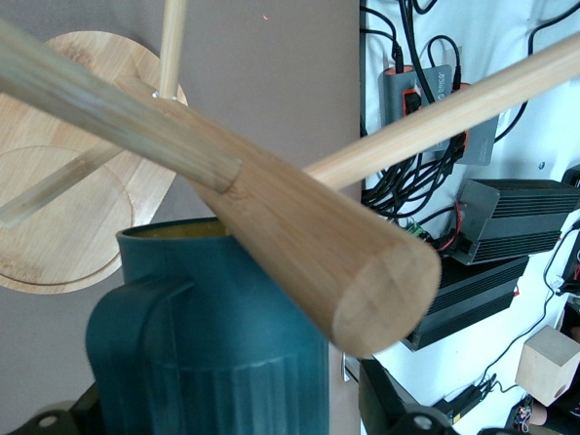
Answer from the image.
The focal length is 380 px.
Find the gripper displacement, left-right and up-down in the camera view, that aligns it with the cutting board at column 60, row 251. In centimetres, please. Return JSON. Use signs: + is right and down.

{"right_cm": -16.6, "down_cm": -3.8}

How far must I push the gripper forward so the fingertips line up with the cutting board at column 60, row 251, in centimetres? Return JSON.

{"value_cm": 15.4}

